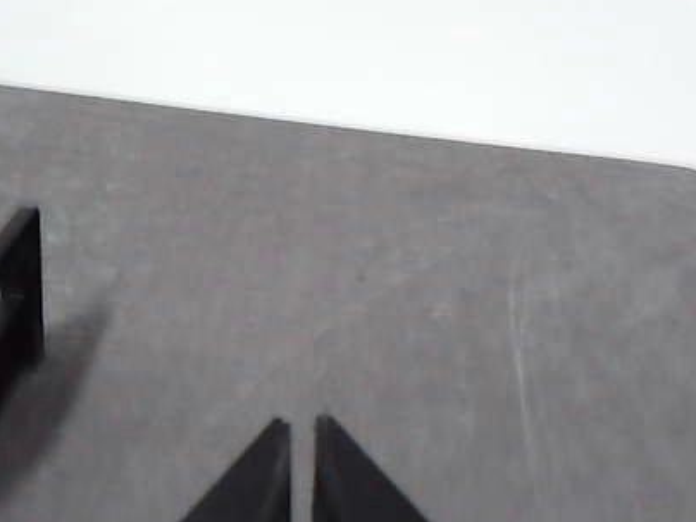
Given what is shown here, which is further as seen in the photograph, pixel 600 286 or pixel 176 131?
pixel 176 131

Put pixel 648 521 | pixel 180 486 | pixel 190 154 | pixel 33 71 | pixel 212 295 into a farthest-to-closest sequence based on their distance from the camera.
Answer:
pixel 33 71 > pixel 190 154 > pixel 212 295 > pixel 648 521 > pixel 180 486

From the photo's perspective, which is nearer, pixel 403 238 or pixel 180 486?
pixel 180 486

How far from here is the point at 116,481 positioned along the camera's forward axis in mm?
300

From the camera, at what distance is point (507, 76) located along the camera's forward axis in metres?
0.717

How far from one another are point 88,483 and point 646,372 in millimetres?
297

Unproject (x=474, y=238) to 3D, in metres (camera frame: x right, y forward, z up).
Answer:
(0.089, 0.556, 0.016)

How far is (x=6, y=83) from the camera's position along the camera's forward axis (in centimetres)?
70.3

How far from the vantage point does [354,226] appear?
0.542 meters

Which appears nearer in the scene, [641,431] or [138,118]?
[641,431]

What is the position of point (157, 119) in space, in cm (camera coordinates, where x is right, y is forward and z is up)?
(-16.8, 67.5, 12.5)

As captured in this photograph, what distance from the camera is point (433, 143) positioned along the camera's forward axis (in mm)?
731

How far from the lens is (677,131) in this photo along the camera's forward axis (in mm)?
745

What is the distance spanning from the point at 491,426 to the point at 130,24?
50.3 centimetres

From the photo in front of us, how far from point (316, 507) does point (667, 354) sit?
0.395 meters

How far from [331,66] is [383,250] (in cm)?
26.1

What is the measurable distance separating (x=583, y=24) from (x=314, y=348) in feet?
1.472

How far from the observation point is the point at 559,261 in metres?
0.544

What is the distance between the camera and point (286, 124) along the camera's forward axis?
0.719 metres

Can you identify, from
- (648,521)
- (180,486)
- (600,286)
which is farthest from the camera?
(600,286)

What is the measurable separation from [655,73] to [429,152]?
0.214 meters

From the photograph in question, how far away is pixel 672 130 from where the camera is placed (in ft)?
2.442

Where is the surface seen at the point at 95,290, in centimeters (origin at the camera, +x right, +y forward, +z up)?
(-13.8, 41.7, -1.6)
